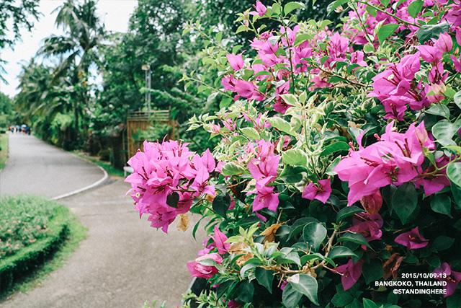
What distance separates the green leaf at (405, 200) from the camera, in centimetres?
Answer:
64.4 centimetres, roughly.
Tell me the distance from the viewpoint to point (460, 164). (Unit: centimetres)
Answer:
I'd estimate 63.5 centimetres.
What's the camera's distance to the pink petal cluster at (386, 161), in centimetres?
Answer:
About 63.9 centimetres.
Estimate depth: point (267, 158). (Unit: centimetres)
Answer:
Its depth is about 66.9 centimetres.
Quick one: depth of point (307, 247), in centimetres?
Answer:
Close to 65.9 centimetres.
